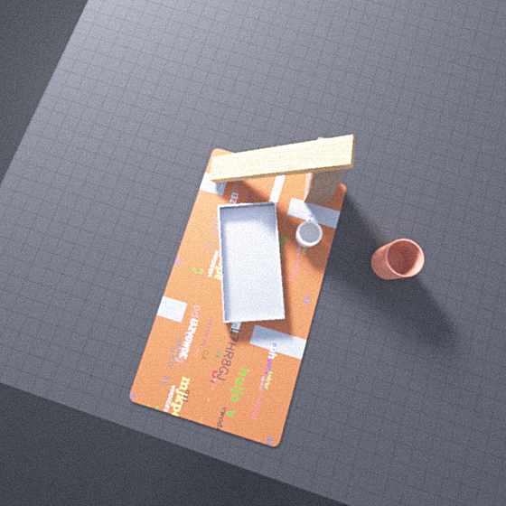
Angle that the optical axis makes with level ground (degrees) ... 81
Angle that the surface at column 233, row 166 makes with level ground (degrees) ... 31
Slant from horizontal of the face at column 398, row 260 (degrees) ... 1
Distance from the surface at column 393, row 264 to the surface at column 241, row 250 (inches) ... 10
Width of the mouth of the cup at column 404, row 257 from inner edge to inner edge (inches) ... 2
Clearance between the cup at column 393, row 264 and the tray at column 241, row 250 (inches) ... 6
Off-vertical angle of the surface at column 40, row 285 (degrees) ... 90
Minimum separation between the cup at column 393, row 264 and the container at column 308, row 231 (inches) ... 4
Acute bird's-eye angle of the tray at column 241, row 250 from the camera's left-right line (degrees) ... 86
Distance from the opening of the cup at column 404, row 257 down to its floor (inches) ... 2
